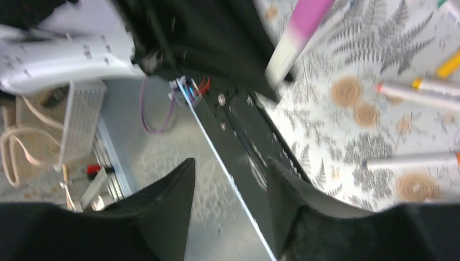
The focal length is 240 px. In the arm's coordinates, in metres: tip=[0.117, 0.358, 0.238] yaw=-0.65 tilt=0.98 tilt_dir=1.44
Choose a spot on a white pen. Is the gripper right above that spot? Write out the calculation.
White pen: pixel (446, 159)
Going straight down, the gripper lands at: (329, 135)
Error right in the picture ~ 0.127 m
Error up in the picture ~ -0.020 m
Picture right, in the arm's axes = (cos(yaw), sin(yaw)) = (cos(-0.65), sin(-0.65)) = (0.796, -0.605)
Picture up, in the arm's axes = (-sin(yaw), cos(yaw)) = (0.605, 0.796)
Move = error right * picture right + error up * picture up = 0.127 * (0.796, -0.605) + (-0.020) * (0.605, 0.796) = (0.089, -0.093) m
Target = tip + move = (0.117, 0.358) + (0.089, -0.093) = (0.206, 0.265) m
Distance to move = sqrt(0.089**2 + (-0.093)**2) = 0.129 m
Lined up (within 0.02 m)? 0.129 >= 0.02, so no
